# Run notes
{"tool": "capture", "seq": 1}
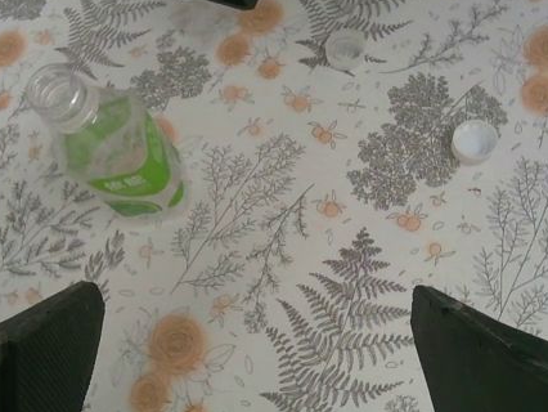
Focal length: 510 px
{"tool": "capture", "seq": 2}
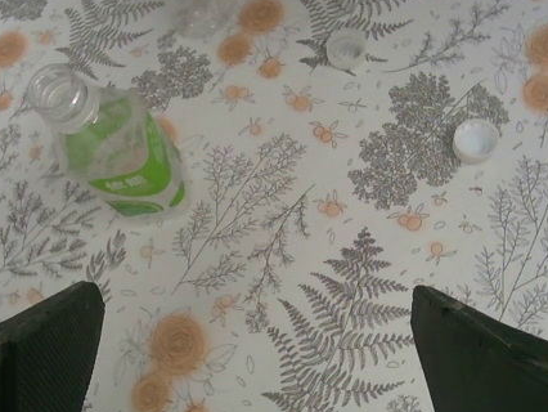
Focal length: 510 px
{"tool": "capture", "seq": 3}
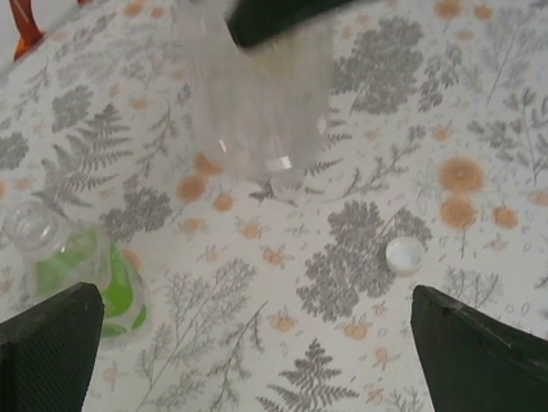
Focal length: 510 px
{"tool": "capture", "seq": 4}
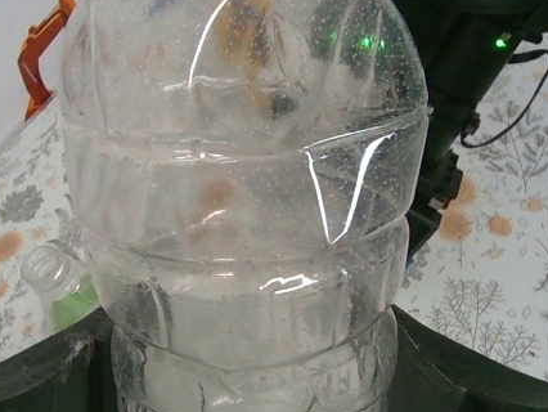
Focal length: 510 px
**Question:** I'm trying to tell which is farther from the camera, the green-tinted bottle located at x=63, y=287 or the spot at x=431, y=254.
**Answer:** the spot at x=431, y=254

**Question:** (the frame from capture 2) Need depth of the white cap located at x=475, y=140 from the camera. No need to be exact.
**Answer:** 38 cm

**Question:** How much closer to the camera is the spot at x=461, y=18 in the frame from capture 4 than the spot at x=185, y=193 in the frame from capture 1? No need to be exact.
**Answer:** 11 cm

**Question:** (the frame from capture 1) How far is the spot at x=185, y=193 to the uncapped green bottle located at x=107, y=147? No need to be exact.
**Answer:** 12 cm

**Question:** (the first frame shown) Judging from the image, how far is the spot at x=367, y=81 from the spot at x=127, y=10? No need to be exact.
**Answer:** 24 cm

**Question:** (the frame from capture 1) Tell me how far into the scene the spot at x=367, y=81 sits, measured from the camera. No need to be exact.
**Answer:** 42 cm

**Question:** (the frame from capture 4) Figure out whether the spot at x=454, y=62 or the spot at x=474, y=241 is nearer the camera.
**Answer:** the spot at x=454, y=62

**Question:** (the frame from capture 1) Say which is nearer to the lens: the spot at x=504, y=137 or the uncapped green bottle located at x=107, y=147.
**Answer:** the uncapped green bottle located at x=107, y=147

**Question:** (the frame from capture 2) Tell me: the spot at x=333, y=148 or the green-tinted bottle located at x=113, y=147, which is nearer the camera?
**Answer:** the green-tinted bottle located at x=113, y=147

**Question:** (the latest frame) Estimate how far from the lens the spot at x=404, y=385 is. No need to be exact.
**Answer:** 10 cm

